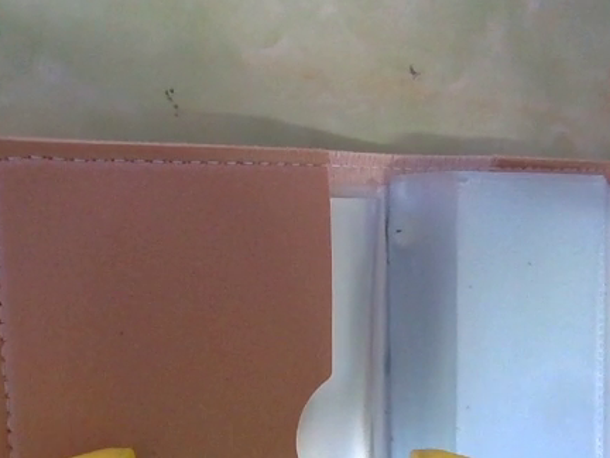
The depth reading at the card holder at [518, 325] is 123 millimeters.
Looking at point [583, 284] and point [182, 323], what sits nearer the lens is point [182, 323].
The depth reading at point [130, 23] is 94 millimeters.
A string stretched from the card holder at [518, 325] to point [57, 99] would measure 103 millimeters.
